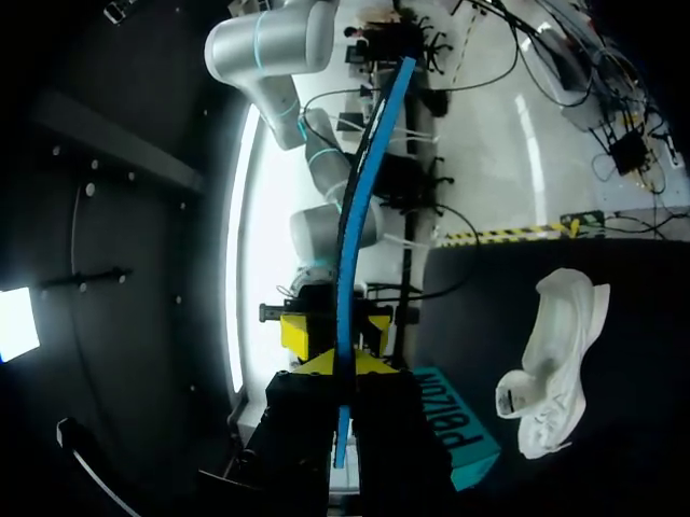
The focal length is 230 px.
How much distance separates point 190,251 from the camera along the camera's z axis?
8.841ft

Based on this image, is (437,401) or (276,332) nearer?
(437,401)

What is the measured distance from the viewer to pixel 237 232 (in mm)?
2817

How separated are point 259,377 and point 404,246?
3124 mm

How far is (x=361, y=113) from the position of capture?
274.4cm

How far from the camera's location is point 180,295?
8.536ft

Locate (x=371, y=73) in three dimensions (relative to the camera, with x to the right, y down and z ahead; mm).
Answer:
(423, -3145, 2762)

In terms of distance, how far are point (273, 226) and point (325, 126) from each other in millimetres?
2762

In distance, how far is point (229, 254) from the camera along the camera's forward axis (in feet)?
8.612

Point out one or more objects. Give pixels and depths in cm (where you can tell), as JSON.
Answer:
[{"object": "white shoe", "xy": [555, 360]}, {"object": "teal shoebox", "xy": [458, 427], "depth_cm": 35.5}]

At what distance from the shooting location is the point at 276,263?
10.183 feet

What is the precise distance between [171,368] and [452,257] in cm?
358.5

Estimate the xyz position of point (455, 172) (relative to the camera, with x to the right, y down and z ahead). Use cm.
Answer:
(108.0, -90.0, 192.8)

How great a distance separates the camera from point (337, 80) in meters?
2.941

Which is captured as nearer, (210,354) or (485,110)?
(485,110)

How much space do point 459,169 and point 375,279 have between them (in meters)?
1.835

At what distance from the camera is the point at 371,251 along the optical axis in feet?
10.174

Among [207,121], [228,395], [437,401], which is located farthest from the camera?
[228,395]
